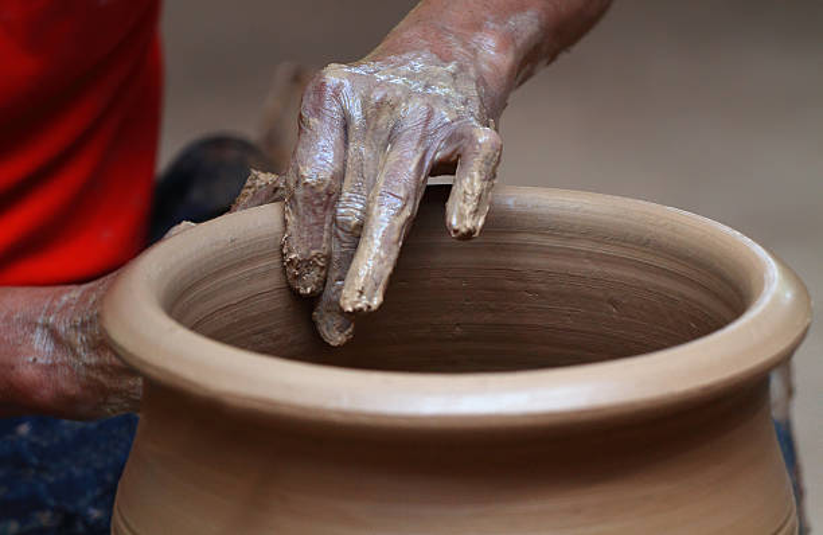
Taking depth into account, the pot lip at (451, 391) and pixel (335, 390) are 0.06m apart.
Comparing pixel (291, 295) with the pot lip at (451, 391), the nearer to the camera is the pot lip at (451, 391).
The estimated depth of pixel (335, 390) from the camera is 0.93m.
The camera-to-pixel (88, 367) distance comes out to 1.33m.
